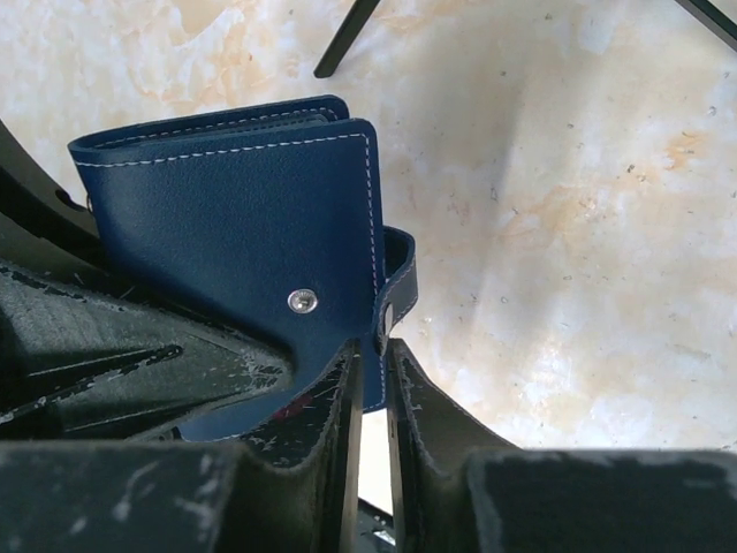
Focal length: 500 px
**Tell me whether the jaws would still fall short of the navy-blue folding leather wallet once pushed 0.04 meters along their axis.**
No

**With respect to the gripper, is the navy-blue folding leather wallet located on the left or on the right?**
left

